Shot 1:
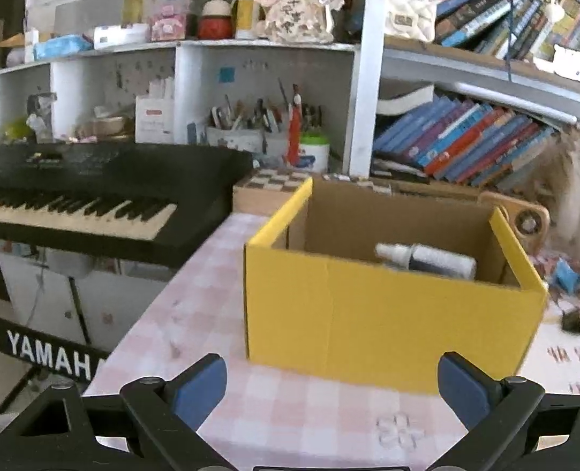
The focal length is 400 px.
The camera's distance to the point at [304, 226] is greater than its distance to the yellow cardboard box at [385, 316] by 7.6 inches.
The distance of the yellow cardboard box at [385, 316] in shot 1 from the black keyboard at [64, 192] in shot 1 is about 26.4 inches.
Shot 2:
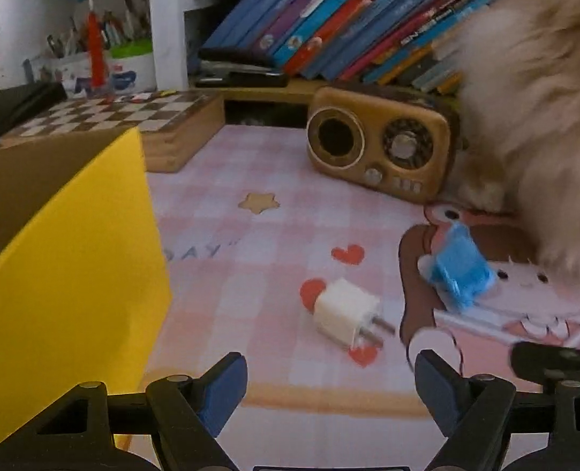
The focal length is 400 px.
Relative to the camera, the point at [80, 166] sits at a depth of 7.9 inches.
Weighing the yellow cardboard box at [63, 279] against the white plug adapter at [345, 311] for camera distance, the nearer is the yellow cardboard box.
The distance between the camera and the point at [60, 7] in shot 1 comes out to 37.8 inches.
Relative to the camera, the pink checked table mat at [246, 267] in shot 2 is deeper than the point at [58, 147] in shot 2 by 3.1 inches.
